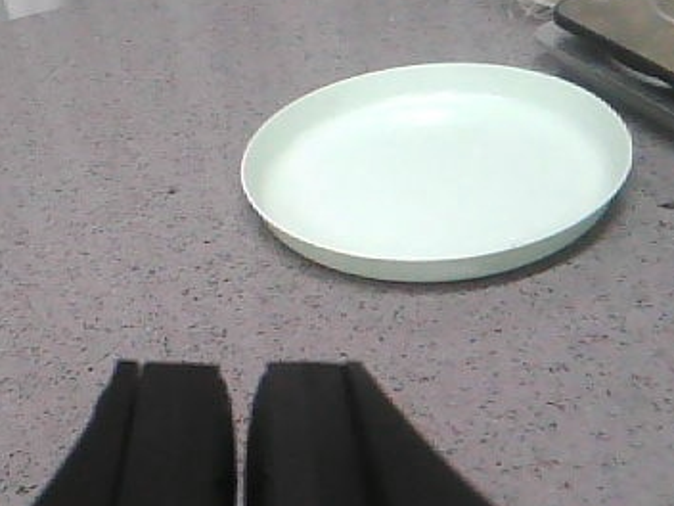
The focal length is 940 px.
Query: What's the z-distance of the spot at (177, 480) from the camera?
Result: approximately 9.1 centimetres
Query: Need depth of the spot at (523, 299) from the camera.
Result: approximately 39.6 centimetres
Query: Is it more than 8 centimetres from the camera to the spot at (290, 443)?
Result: yes
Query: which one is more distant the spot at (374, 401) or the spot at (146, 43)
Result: the spot at (146, 43)
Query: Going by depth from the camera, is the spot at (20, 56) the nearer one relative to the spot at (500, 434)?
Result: no
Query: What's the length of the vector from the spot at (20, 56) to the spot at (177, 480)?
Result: approximately 65.1 centimetres
